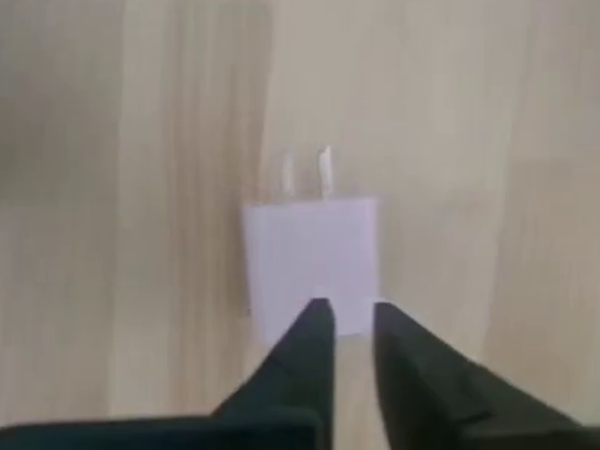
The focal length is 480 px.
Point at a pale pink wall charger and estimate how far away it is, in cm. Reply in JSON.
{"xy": [309, 237], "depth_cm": 17.1}
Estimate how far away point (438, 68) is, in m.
0.170
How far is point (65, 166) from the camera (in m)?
0.155
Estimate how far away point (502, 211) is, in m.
0.183
